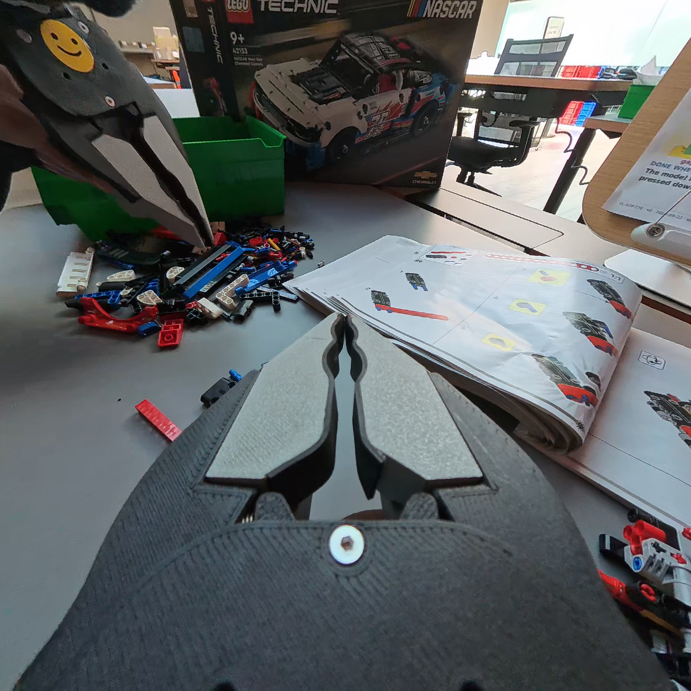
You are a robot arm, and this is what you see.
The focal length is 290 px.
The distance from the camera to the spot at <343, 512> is 161 mm.
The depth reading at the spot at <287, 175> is 590 mm.
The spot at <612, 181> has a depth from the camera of 295 mm.
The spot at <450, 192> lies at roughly 572 mm from the camera.
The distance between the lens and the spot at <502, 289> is 275 mm.
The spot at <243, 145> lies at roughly 375 mm from the camera.
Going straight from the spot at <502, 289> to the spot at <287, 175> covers 507 mm.
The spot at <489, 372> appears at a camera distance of 198 mm.
